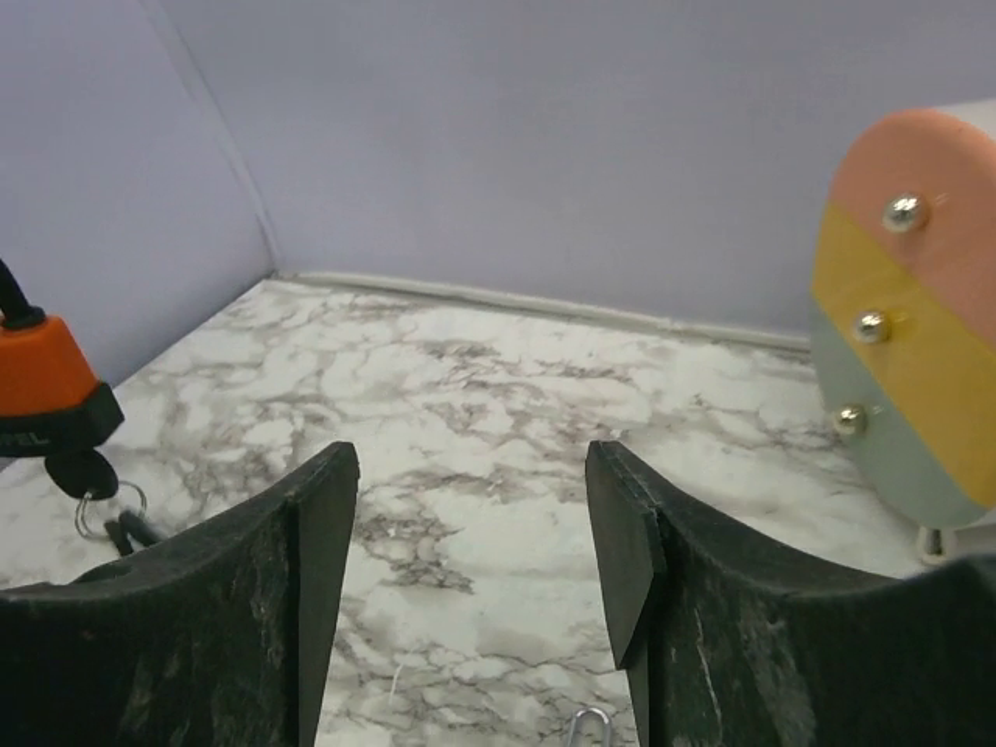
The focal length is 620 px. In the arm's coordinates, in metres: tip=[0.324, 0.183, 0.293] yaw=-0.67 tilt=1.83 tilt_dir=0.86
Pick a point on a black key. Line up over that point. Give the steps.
Black key: pixel (81, 473)
Spot straight below the gripper: below the picture
Offset right in the picture ≈ -0.141 m
Offset up in the picture ≈ 0.039 m
Picture right, in the arm's axes = (cos(yaw), sin(yaw)) = (cos(-0.67), sin(-0.67)) = (0.784, -0.621)
Picture up, in the arm's axes = (-sin(yaw), cos(yaw)) = (0.621, 0.784)
Move = offset right * picture right + offset up * picture up = -0.141 * (0.784, -0.621) + 0.039 * (0.621, 0.784) = (-0.086, 0.118) m
New position = tip + move = (0.324, 0.183) + (-0.086, 0.118) = (0.238, 0.301) m
Length of the move = sqrt((-0.086)^2 + 0.118^2) = 0.146 m
Lined up before the move (within 0.02 m)? 0.146 >= 0.02, so no
